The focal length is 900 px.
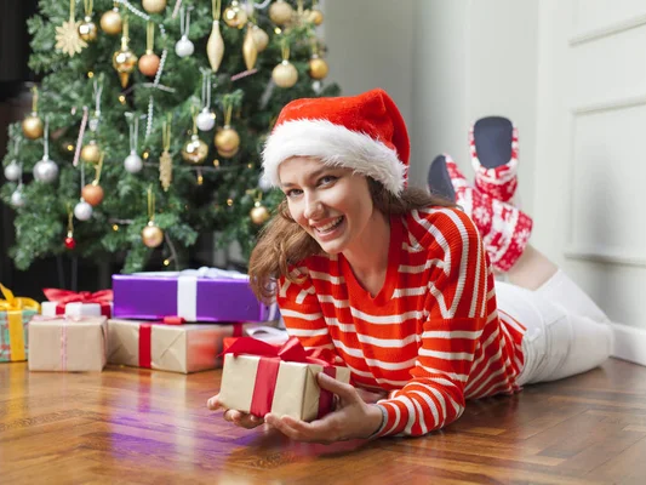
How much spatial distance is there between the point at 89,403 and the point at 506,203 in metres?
1.41

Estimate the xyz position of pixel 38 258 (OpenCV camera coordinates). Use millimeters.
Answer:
(-1048, 60, 3313)

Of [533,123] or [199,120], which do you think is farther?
[533,123]

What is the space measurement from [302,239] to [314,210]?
21cm

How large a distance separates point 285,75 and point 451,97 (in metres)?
0.80

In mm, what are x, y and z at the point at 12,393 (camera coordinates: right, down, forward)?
(-679, 330, 1972)

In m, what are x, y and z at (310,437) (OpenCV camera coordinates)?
(-0.02, 0.30, 1.38)

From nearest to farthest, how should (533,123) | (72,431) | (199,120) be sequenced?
(72,431), (199,120), (533,123)

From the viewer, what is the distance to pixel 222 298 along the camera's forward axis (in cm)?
241

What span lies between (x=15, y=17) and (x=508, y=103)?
1814mm

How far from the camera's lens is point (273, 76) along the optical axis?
2820mm

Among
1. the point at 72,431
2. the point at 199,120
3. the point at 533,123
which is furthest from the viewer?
the point at 533,123

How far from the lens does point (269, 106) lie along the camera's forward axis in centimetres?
292

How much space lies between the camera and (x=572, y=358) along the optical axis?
2.28 metres

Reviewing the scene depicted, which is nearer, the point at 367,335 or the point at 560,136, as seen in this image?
the point at 367,335

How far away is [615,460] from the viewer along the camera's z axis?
1.46m

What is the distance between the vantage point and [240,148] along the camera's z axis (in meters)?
2.89

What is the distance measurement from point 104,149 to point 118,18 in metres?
0.40

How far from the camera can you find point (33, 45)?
2815 mm

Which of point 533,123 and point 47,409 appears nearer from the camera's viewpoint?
point 47,409

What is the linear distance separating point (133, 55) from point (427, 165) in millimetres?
1305

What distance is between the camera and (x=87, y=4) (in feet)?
8.93

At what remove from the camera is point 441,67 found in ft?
11.2
